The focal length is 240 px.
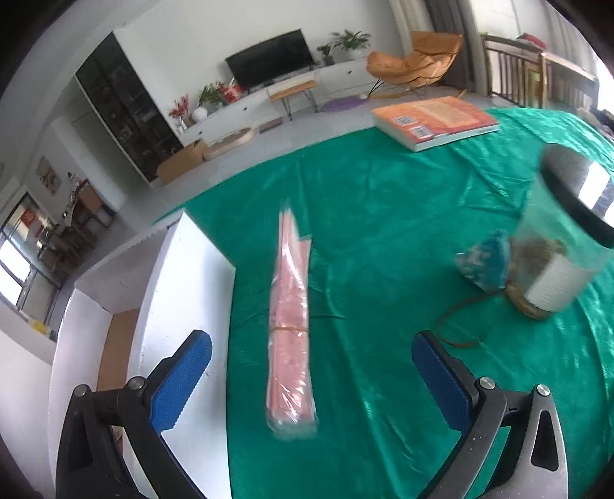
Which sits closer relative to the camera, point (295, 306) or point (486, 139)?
point (295, 306)

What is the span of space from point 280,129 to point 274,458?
233.1cm

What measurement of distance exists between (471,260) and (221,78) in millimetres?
2827

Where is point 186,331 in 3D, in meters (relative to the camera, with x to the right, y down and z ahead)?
(-0.090, 0.050, 0.151)

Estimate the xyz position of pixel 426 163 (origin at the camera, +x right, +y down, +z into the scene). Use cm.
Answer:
(14.8, -12.8, 25.7)

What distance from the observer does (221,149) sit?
2.099m

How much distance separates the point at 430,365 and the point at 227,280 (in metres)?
0.200

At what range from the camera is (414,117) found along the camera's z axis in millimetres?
296

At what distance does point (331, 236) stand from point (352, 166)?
0.128 meters

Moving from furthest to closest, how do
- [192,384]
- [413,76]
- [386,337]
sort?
[413,76]
[386,337]
[192,384]

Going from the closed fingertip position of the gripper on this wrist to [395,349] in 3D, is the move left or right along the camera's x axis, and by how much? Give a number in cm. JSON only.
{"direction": "right", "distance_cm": 6.0}

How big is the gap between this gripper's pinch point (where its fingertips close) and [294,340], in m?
0.027

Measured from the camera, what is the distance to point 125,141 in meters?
2.013

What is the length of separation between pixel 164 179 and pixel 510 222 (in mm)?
2936

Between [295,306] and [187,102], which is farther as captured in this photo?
[187,102]

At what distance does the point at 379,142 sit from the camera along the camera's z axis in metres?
0.318

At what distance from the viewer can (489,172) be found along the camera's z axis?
21.5 centimetres

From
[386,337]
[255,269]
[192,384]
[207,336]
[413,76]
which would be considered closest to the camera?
[192,384]

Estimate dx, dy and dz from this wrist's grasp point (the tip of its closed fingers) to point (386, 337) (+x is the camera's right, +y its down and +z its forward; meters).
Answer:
(0.056, 0.019, 0.030)

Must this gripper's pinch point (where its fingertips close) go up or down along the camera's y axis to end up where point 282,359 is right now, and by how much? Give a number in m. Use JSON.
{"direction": "down", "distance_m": 0.025}

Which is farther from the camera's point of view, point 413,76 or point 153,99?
point 153,99

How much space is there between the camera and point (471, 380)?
62 millimetres

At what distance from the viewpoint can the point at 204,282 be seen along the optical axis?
0.625 feet

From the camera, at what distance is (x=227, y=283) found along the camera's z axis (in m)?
0.228

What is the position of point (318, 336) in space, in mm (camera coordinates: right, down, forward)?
(6, 57, 178)

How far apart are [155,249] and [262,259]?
0.115m

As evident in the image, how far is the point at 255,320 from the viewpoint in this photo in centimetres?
20.6
